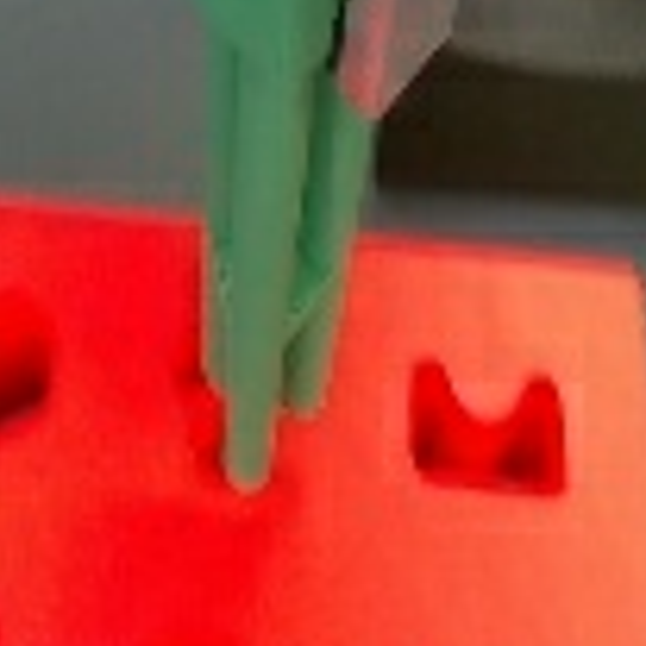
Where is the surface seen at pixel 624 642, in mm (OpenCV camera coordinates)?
(74, 59, 266)

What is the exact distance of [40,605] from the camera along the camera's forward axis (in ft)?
0.851

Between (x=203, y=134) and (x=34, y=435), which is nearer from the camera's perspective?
(x=34, y=435)

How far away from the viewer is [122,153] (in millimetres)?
374

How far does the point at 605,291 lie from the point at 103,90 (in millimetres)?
199

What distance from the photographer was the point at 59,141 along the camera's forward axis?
375mm

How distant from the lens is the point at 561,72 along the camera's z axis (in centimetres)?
32.8

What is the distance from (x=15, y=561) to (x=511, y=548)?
0.430 ft

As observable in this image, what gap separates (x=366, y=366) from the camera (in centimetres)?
29.1

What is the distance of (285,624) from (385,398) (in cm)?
5.6

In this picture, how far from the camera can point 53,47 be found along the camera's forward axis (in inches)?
15.44

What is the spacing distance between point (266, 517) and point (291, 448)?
0.017 metres

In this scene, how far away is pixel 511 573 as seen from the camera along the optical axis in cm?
27.1

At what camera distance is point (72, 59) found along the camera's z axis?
390 mm

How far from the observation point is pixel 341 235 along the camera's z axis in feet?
0.608

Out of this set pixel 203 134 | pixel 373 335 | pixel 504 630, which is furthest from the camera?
pixel 203 134

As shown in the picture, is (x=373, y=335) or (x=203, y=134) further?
(x=203, y=134)

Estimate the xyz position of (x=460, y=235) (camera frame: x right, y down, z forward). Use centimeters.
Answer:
(5.0, -2.5, 36.8)

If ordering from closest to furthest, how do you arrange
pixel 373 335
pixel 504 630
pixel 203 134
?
1. pixel 504 630
2. pixel 373 335
3. pixel 203 134

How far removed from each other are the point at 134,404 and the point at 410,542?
81 mm

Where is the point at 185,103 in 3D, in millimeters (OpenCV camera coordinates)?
(-55, -65, 383)

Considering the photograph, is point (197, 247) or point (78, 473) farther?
point (197, 247)

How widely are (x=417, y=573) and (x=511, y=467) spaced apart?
55mm
